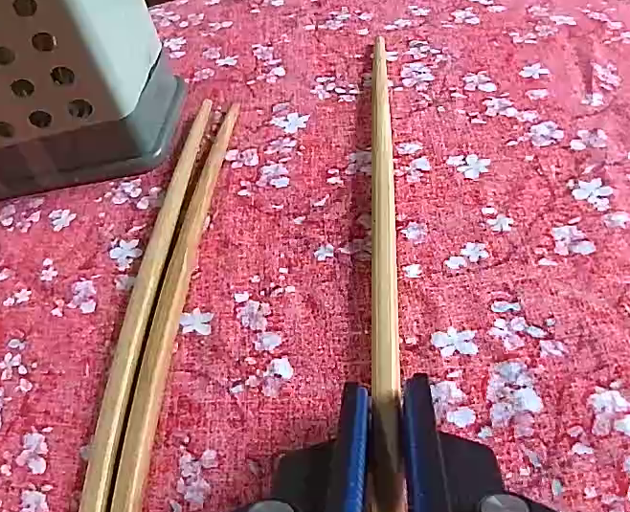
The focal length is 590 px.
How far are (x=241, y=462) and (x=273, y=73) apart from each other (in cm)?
15.9

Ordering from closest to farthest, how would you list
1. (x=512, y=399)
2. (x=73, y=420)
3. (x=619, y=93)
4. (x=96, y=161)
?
(x=512, y=399), (x=73, y=420), (x=619, y=93), (x=96, y=161)

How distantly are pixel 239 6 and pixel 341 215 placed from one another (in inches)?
6.50

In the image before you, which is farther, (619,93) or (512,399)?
(619,93)

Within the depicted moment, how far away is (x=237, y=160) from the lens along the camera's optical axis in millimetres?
201

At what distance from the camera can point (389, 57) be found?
0.224 metres

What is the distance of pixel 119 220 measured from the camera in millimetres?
195

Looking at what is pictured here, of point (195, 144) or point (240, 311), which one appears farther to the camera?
point (195, 144)

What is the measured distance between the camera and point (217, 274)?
170 millimetres

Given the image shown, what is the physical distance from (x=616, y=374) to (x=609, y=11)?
0.589ft

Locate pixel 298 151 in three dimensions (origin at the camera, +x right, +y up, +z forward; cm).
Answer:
(-0.6, 3.5, 19.7)

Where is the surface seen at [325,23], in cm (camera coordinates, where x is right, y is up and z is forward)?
(0.3, 10.5, 25.3)

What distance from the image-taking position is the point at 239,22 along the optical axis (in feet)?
0.884

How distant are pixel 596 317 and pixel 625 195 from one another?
4.6 cm

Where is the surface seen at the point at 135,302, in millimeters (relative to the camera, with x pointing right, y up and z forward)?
(-51, -13, 162)

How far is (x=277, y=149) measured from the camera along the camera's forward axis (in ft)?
0.657

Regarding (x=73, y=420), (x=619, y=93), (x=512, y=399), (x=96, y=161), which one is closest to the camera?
(x=512, y=399)

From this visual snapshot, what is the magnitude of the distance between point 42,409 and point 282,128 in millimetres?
124

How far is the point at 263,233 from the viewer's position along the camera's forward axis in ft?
0.576

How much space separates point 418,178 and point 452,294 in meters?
0.045

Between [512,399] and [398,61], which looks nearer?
[512,399]

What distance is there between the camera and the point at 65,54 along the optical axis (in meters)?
0.173

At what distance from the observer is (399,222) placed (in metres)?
0.168
